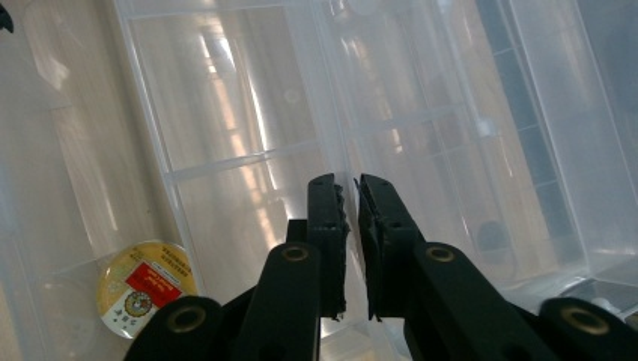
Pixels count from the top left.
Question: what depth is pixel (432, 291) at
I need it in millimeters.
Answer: 60 mm

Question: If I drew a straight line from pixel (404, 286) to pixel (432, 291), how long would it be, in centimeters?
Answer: 1.7 cm

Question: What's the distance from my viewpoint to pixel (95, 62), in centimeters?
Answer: 26.4 cm

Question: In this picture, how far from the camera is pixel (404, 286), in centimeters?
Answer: 7.7 cm

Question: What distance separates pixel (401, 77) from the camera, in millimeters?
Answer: 322 mm

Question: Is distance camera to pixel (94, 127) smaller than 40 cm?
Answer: Yes

